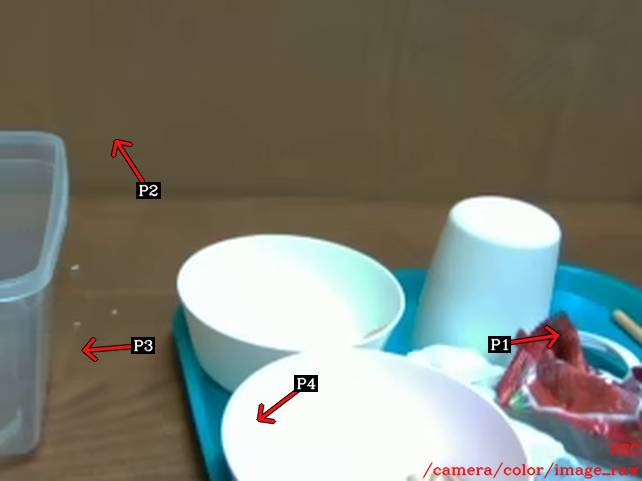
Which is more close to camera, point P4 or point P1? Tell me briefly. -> Point P4 is closer to the camera.
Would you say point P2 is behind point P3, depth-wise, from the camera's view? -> Yes
